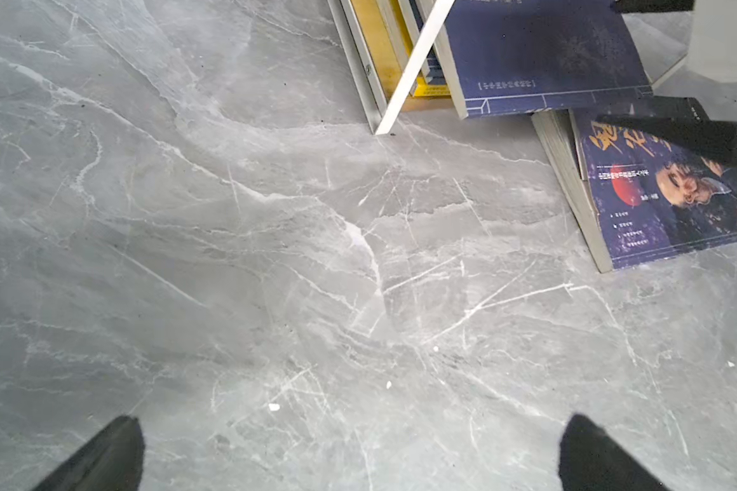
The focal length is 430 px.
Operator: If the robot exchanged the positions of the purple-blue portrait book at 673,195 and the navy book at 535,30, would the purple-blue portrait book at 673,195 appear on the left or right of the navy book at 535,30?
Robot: left
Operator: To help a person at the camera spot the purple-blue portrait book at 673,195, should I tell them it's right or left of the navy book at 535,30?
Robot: right
